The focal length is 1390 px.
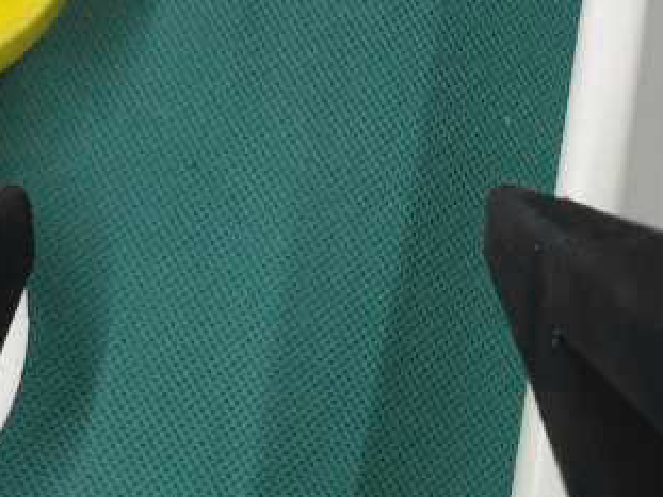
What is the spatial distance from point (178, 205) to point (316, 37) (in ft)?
0.135

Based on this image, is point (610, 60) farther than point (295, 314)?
No

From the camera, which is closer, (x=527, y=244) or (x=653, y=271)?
(x=653, y=271)

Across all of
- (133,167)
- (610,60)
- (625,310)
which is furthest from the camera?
(133,167)

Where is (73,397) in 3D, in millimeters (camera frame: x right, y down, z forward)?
(-44, 25, 234)

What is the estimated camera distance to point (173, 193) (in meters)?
0.244

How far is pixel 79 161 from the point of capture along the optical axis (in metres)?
0.240

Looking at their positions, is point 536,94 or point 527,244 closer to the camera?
point 527,244

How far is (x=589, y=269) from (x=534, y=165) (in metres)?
0.141

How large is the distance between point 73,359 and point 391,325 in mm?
57

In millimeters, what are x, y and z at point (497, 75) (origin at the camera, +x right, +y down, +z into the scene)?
(31, -33, 262)

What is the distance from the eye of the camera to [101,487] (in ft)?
0.763

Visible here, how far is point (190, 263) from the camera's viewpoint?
243 millimetres

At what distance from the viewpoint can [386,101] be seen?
0.839ft

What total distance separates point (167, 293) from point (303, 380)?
28 mm

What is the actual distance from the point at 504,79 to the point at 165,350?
0.082 m

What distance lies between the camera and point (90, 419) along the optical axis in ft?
0.769

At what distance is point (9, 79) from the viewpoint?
23.9cm

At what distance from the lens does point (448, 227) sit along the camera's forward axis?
10.04 inches

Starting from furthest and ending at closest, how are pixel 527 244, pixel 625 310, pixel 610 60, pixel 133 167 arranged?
pixel 133 167 > pixel 610 60 > pixel 527 244 > pixel 625 310

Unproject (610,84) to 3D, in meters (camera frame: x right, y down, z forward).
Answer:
(0.044, -0.026, 0.220)

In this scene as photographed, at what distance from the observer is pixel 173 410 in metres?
0.238

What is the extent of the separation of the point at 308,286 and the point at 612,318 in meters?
0.133
